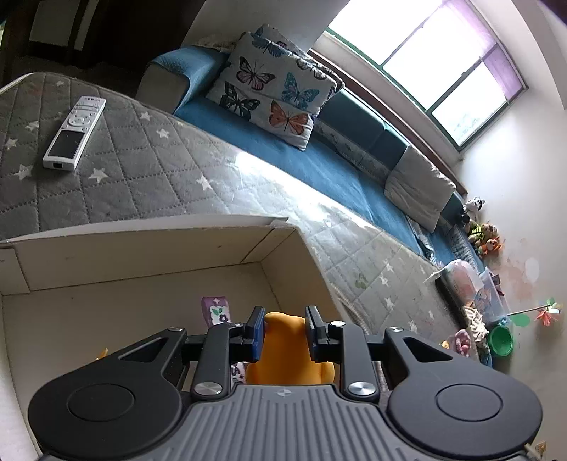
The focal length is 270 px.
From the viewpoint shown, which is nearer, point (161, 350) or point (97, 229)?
point (161, 350)

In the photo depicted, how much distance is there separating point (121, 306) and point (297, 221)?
27.2 cm

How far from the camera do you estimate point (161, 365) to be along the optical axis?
2.71 inches

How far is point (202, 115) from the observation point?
102.1 cm

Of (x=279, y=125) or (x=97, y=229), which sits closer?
(x=97, y=229)

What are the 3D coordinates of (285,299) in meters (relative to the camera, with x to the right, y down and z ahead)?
(0.000, 0.052, 0.272)

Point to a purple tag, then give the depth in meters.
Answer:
(216, 310), 0.191 meters

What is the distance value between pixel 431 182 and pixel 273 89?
1.332m

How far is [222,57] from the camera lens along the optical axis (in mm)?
1073

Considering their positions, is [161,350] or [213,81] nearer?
[161,350]

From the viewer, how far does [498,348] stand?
4.449 feet

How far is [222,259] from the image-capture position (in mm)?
248

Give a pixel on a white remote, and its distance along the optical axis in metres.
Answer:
(74,133), 0.218 metres

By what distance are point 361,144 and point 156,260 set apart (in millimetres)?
1761

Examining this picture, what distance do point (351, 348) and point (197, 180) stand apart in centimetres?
29.9

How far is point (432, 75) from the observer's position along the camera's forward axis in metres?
1.887

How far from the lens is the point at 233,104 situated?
3.836 ft

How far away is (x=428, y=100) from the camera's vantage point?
209.5 cm

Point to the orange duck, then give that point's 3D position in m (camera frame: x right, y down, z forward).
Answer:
(284,337), at (-0.001, 0.047, 0.138)

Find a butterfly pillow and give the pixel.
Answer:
(273, 89)

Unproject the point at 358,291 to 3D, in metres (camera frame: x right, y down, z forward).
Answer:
(0.108, 0.061, 0.380)

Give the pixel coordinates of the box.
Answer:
(142, 245)
